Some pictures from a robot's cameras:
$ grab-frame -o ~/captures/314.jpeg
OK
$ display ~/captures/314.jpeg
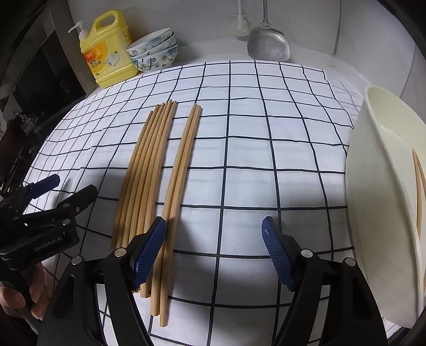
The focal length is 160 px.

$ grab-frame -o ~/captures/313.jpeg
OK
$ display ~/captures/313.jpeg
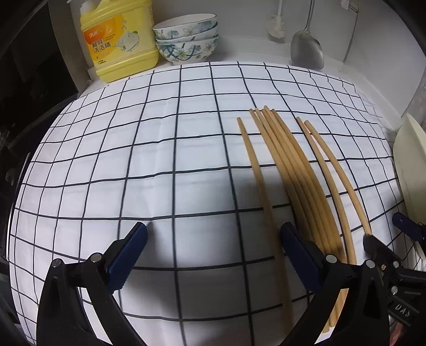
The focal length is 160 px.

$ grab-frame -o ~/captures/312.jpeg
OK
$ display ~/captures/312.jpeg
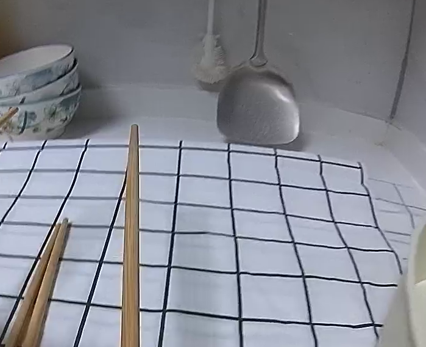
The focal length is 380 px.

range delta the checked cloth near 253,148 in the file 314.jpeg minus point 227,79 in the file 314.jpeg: -0.075 meters
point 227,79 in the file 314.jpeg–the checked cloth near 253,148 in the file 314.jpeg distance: 0.157 meters
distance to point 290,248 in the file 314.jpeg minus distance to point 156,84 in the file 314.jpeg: -0.178 meters
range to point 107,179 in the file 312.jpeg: 0.331 meters
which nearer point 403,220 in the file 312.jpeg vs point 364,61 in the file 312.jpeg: point 403,220 in the file 312.jpeg
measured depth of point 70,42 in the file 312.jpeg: 0.445 meters
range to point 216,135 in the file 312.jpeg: 0.460 meters
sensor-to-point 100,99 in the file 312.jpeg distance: 0.476 meters
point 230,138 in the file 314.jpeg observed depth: 0.167 meters
